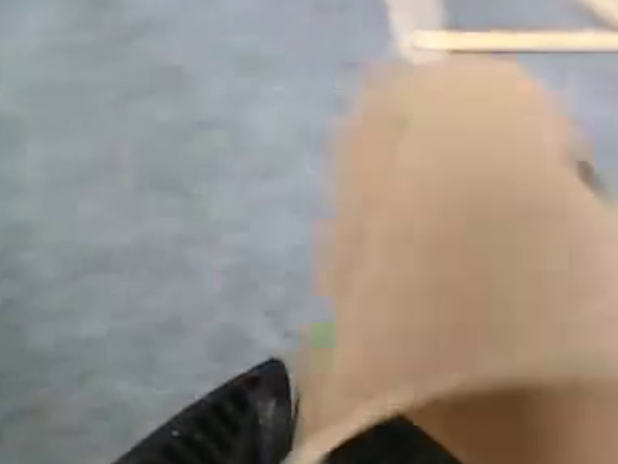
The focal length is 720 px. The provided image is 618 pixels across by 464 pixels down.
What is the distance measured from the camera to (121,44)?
0.731 feet

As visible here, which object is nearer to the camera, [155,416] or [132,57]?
[132,57]

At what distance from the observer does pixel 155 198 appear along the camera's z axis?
24.0 centimetres

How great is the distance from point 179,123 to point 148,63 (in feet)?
0.064

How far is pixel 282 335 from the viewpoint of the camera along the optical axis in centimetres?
26.4

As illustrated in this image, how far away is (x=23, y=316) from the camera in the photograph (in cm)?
24.4

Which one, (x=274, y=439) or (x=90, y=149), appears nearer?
(x=274, y=439)

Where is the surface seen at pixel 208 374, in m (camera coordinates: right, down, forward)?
(-0.036, 0.052, 0.264)

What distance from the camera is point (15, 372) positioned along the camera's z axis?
0.819 ft

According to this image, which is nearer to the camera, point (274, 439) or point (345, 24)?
point (274, 439)

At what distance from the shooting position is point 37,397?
0.254m

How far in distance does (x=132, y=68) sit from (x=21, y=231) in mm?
62

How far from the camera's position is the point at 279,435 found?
0.121 meters

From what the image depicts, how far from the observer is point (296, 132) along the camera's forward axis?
24.1 cm

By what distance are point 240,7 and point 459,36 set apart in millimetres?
71

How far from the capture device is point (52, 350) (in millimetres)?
250

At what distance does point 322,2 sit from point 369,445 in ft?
0.515

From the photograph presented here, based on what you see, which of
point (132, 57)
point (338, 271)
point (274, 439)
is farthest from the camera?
point (338, 271)

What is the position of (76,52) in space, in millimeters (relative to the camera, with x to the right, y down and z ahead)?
(-68, -52, 222)

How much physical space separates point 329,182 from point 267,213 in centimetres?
2.3

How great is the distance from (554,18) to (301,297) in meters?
0.128

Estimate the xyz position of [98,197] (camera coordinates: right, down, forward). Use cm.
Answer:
(-6.6, -1.1, 23.6)

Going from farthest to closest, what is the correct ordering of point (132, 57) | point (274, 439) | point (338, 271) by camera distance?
point (338, 271) → point (132, 57) → point (274, 439)
